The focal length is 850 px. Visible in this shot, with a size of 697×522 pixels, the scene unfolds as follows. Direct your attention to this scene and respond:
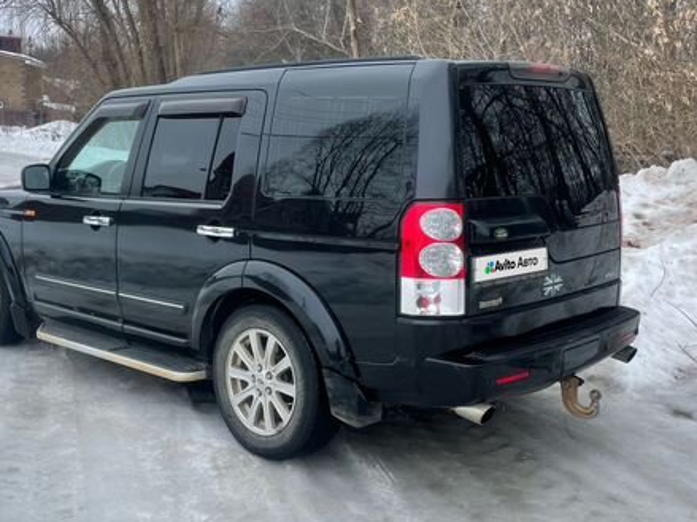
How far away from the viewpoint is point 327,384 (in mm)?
4029

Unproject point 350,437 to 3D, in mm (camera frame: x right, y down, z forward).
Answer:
(8, 967, 4672)

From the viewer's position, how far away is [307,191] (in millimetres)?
4116

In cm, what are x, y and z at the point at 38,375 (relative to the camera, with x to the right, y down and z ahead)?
(-213, 79, 579)

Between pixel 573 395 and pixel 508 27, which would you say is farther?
pixel 508 27

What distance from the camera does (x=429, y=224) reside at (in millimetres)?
3637

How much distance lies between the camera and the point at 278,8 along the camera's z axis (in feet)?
98.9

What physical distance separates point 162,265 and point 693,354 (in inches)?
145

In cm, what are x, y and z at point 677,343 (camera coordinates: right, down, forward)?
(233, 59, 608)

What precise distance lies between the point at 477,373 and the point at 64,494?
2.01 metres

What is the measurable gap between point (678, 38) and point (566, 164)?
5.70 m

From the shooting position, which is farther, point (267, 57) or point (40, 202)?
point (267, 57)

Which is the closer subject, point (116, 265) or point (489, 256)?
point (489, 256)

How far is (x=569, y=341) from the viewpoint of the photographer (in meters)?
4.06

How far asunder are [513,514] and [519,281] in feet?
3.42

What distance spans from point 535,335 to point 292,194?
1357 millimetres

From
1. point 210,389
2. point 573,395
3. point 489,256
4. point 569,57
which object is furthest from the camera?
point 569,57

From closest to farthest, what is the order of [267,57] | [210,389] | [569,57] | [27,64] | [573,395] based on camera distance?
[573,395] → [210,389] → [569,57] → [267,57] → [27,64]

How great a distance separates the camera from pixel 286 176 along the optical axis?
4.23m

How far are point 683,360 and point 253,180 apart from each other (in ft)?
11.0

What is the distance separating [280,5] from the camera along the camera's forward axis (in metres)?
30.2

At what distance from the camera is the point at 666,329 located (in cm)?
624

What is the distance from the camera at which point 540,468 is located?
4.30 metres
